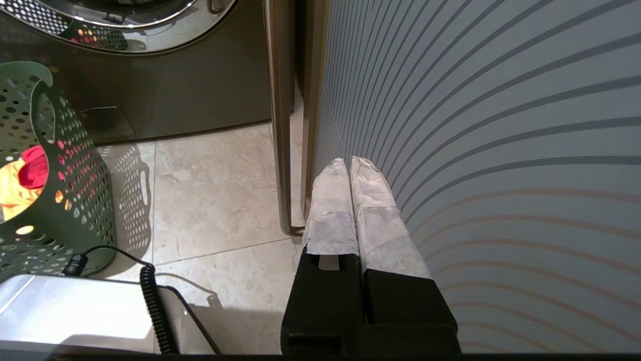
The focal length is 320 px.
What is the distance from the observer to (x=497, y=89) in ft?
0.556

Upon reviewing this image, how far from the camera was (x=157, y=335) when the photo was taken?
44.1 centimetres

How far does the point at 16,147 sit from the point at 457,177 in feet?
3.176

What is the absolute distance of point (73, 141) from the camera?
2.100ft

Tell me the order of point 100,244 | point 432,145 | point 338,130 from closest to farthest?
1. point 432,145
2. point 338,130
3. point 100,244

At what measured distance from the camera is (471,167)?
0.202 metres

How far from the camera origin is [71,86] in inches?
28.87

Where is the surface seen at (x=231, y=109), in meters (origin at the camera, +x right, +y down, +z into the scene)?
(-0.249, -0.196, 0.888)

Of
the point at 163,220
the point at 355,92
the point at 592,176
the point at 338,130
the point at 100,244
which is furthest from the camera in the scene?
the point at 163,220

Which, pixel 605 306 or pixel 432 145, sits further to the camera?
pixel 432 145

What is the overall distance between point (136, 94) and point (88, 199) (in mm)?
280

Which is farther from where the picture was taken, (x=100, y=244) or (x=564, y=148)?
(x=100, y=244)

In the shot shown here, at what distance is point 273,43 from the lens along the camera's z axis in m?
0.338

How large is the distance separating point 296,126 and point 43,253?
2.179ft

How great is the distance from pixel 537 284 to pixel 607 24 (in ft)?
0.423

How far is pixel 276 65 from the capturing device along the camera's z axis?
0.362m

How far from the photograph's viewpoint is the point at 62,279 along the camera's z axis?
1.570 ft

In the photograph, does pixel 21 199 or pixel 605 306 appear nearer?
pixel 605 306

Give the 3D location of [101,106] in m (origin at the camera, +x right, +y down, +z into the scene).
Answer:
(-0.539, -0.181, 0.785)

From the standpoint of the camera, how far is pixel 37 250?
21.43 inches

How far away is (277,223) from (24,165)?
1.770ft

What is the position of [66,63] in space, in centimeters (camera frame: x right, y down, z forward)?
(-54.6, -24.9, 68.6)

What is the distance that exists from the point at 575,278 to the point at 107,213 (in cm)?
84.8
